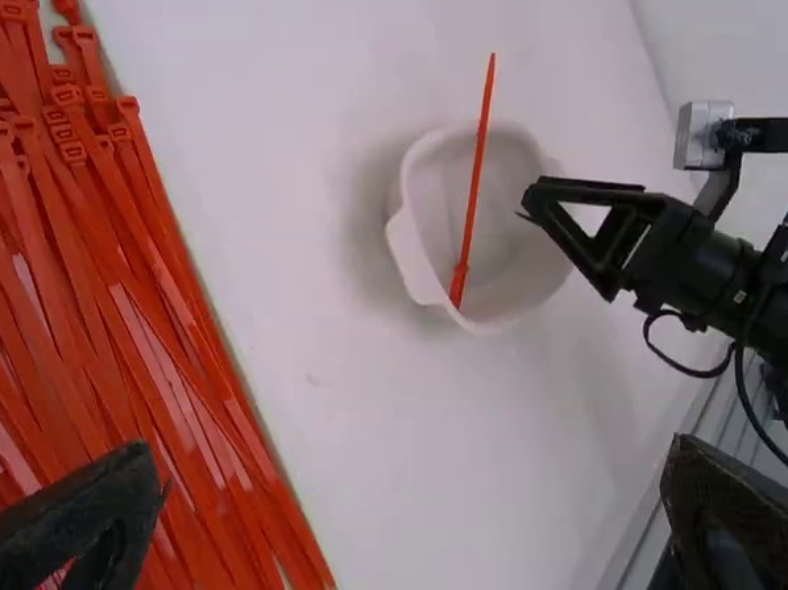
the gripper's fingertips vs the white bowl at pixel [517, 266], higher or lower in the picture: Lower.
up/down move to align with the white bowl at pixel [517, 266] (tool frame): Down: 115 mm.
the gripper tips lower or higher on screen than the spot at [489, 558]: Higher.
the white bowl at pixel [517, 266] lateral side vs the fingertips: Right.
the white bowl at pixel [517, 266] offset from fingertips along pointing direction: 338 mm.
